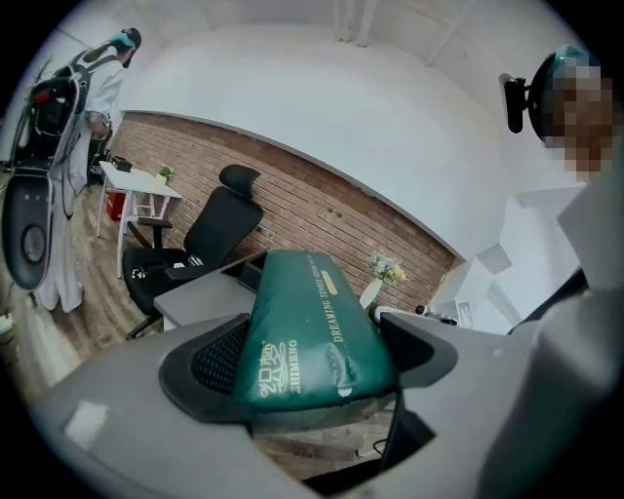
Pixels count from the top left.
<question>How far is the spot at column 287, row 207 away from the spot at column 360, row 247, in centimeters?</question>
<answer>54.9 centimetres</answer>
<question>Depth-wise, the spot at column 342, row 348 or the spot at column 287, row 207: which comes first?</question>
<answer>The spot at column 342, row 348</answer>
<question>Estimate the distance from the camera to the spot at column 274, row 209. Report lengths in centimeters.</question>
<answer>93.7 centimetres</answer>
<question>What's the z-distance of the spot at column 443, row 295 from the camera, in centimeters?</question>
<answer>88.2 centimetres</answer>
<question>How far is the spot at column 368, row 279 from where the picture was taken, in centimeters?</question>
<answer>97.4 centimetres</answer>
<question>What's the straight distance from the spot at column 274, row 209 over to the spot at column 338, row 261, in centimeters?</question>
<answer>55.4 centimetres</answer>
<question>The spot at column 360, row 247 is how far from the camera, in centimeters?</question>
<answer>94.5 centimetres</answer>
